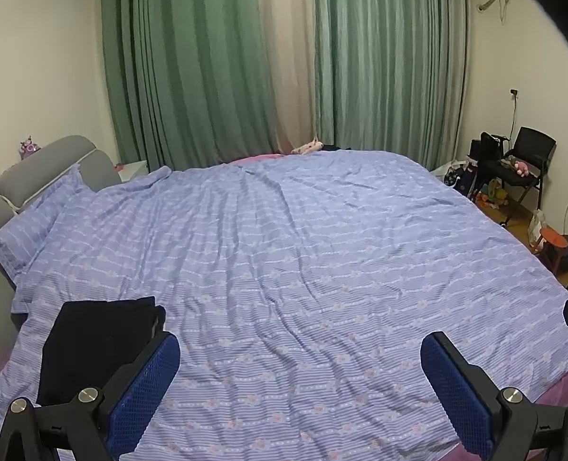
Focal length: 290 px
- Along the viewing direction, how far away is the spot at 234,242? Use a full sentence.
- The camera sees the spot at 234,242 at a depth of 93.8 cm.
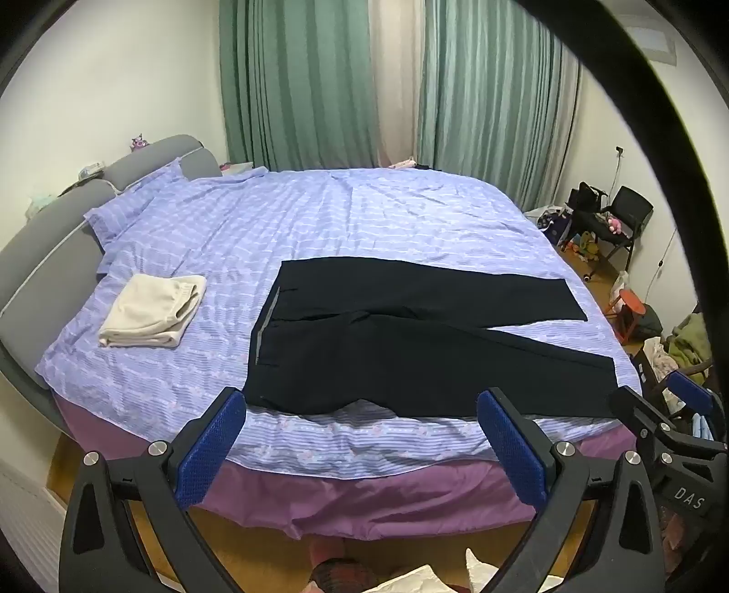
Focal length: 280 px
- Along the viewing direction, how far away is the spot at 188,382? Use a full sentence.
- The camera sees the spot at 188,382 at a depth of 50.9 cm.
